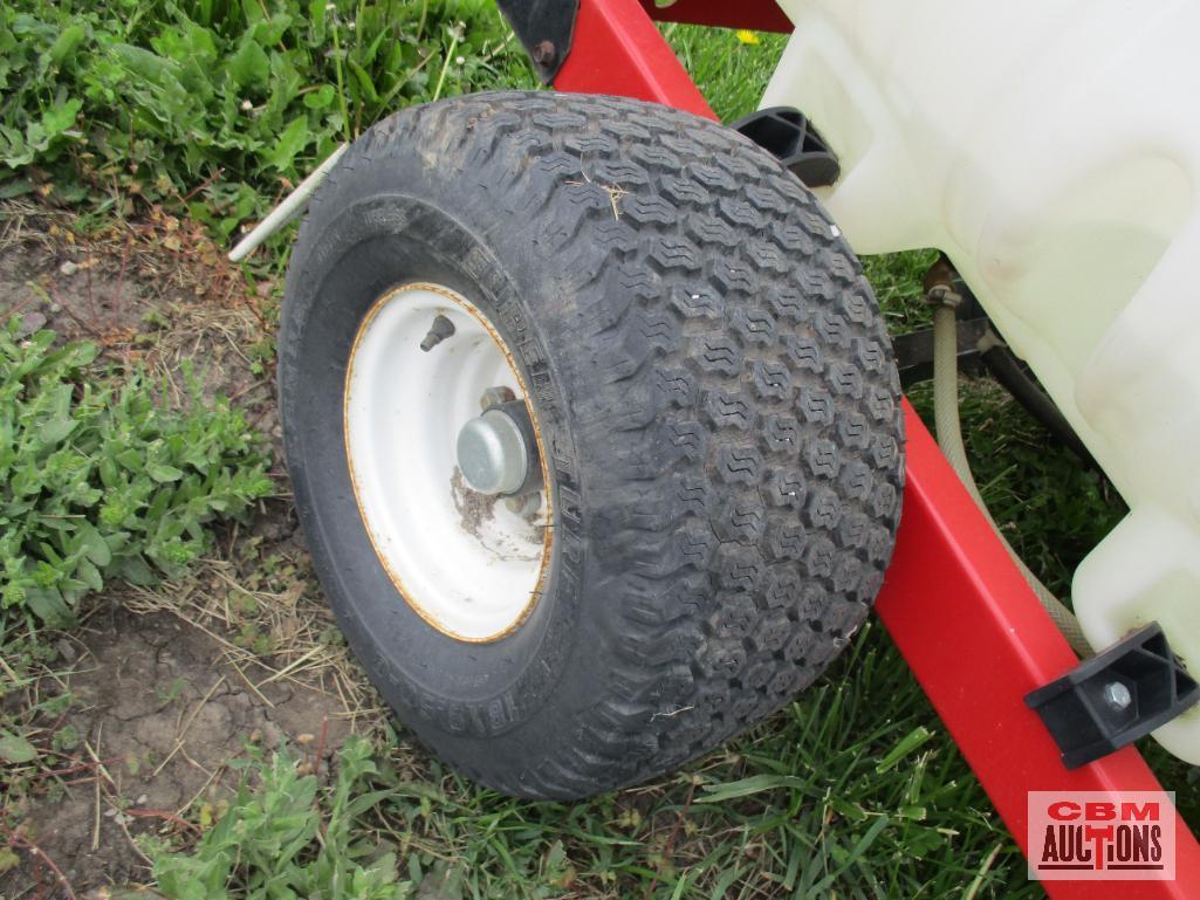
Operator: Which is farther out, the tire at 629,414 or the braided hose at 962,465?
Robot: the braided hose
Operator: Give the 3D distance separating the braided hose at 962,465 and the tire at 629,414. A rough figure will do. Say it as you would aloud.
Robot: thirty-seven centimetres
